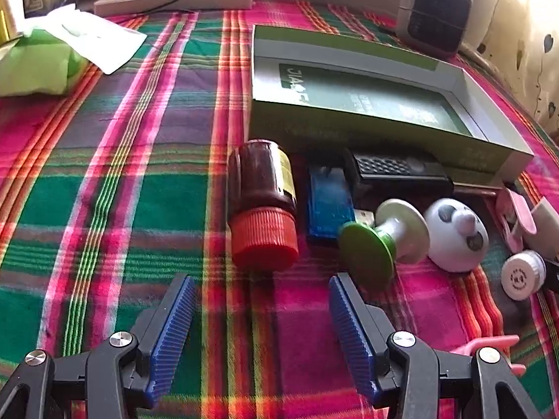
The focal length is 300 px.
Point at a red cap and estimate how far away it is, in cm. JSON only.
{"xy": [262, 232], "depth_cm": 11.5}
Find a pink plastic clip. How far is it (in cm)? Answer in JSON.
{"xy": [512, 210], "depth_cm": 15.9}
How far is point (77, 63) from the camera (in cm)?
20.4
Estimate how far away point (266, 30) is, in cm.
25.8
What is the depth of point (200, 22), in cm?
34.1
